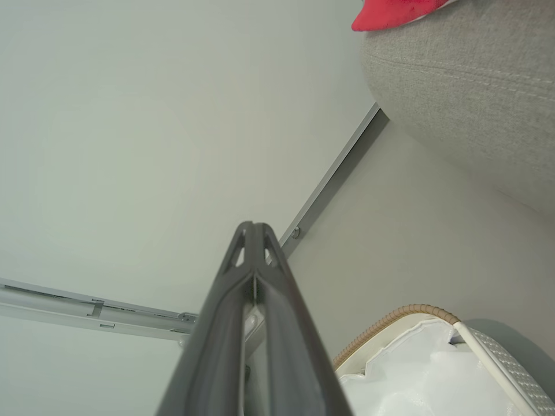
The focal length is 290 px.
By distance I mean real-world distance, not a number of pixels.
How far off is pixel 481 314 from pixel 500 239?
115 mm

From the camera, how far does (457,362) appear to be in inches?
15.72

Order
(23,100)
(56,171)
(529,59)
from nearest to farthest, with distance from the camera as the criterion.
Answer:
(529,59), (23,100), (56,171)

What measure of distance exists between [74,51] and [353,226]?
69.4cm

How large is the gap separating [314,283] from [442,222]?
35.1cm

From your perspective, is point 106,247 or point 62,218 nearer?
point 62,218

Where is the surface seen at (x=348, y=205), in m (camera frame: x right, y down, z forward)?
(0.182, -0.005, 0.755)

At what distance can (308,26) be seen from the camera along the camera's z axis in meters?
0.55

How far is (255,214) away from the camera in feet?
2.49

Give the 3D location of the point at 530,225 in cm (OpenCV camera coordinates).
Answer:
(35.6, 2.4, 42.8)

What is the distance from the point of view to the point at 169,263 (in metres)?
0.78

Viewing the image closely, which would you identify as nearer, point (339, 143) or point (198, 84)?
point (198, 84)

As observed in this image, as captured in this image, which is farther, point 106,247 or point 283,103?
point 106,247

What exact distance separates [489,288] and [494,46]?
0.38 metres

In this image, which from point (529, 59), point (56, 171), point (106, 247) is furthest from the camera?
point (106, 247)

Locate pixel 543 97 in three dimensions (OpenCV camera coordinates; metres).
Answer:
(0.153, -0.064, 0.172)

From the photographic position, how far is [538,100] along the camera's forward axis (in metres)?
0.18

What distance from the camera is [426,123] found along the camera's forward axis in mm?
296

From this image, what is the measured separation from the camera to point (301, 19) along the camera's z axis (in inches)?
21.37

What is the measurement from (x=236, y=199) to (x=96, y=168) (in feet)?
1.08

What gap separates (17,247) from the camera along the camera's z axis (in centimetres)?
62.2

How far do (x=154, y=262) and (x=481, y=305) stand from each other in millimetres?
718

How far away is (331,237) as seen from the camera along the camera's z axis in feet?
2.54
